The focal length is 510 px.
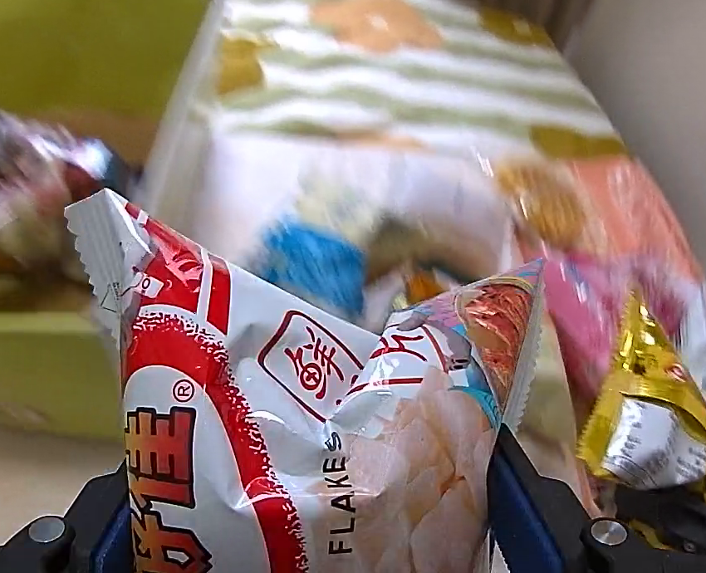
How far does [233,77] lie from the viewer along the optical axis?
29.77 inches

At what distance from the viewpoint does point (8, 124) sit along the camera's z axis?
249 millimetres

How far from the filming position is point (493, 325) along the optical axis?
0.104 m

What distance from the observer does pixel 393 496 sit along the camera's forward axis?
7.7 cm

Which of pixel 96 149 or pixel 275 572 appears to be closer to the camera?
pixel 275 572

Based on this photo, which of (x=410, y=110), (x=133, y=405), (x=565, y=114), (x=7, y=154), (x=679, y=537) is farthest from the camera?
(x=565, y=114)

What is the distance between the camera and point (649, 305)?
33.4cm

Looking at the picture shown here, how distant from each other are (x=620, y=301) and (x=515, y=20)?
1.163 meters

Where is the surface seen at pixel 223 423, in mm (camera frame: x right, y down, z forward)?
(-20, 21, 74)

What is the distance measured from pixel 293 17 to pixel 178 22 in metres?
0.675

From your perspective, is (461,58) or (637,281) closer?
(637,281)

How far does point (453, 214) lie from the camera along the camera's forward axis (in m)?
0.352

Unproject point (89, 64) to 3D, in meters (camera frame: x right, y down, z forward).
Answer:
(-0.216, -0.186, 0.355)

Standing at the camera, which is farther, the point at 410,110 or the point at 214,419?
the point at 410,110

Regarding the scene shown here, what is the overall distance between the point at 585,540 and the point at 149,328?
80 mm

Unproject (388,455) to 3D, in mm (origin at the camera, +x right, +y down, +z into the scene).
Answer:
(6, 27, 79)

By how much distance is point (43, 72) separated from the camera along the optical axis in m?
0.346

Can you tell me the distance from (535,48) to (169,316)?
1.244m

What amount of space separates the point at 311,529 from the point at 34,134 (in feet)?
0.917

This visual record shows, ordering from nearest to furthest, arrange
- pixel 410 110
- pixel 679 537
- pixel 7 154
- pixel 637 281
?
pixel 679 537
pixel 7 154
pixel 637 281
pixel 410 110

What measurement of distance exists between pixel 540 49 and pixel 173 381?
1260mm

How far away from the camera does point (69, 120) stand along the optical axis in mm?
366

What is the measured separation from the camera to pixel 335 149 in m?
0.418
